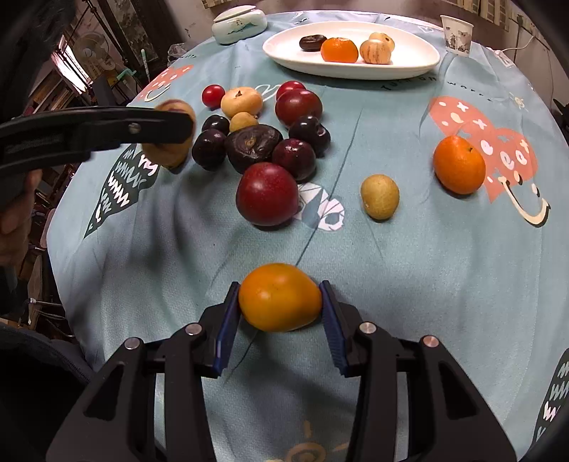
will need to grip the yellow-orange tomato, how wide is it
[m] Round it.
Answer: 0.04 m
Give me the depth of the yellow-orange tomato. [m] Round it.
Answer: 0.10 m
